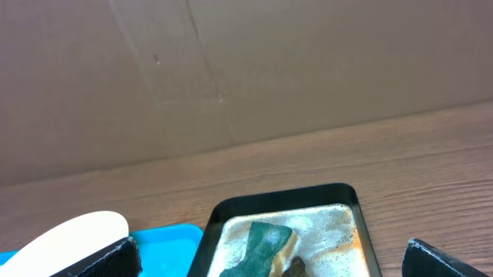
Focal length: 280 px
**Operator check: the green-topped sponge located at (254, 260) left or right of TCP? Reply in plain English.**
The green-topped sponge located at (254, 260) is positioned to the gripper's left.

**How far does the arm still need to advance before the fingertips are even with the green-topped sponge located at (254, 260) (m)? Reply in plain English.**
Counting only the direction the gripper points, the green-topped sponge located at (254, 260) is ahead of the jaw tips by 0.140 m.

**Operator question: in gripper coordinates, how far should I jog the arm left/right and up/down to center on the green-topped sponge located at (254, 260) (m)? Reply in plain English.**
To line the gripper up with the green-topped sponge located at (254, 260) in its own frame, it should move 0.016 m left and 0.149 m down.

